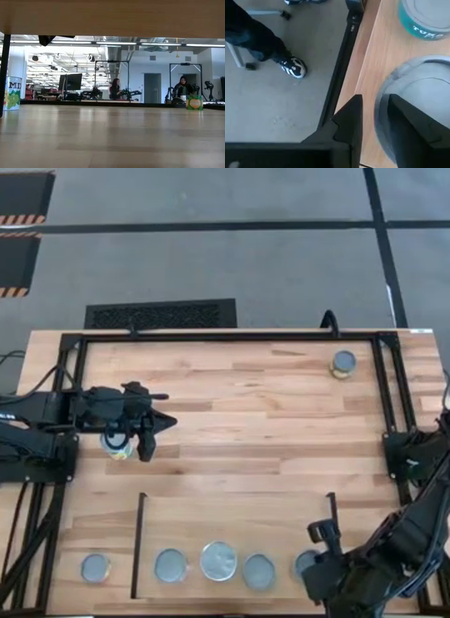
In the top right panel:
**Which way is the teal-labelled can at (441, 0) from the fingertips, left or right, and how far?**
5.9 centimetres right

**Along the approach direction, how far must the gripper still advance to reach the teal-labelled can at (441, 0)?**
Roughly 7.6 centimetres

